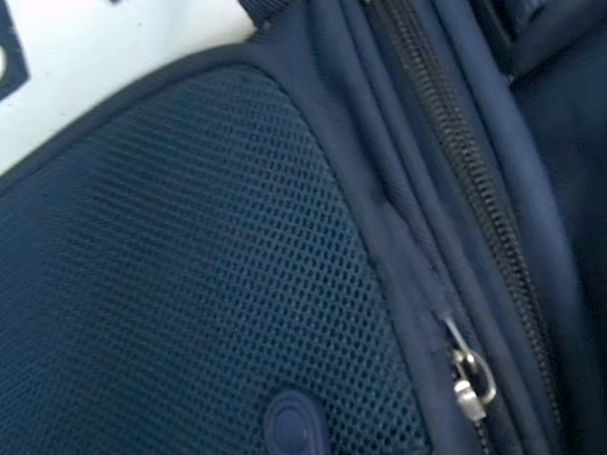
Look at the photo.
The surface at (445, 6) and the surface at (121, 71) differ in depth, and the closer of them is the surface at (445, 6).
The surface at (248, 162) and the surface at (124, 54) differ in depth, and the closer of them is the surface at (248, 162).
The surface at (133, 219) and the surface at (403, 127) differ in depth, and the closer of them is the surface at (403, 127).
The distance from the camera to the surface at (371, 128) comes out to 92 millimetres.
The distance separating the surface at (445, 6) and the surface at (371, 128) is roughly 24 millimetres.
The surface at (248, 162) and the surface at (121, 71) sit about 50 millimetres from each other.
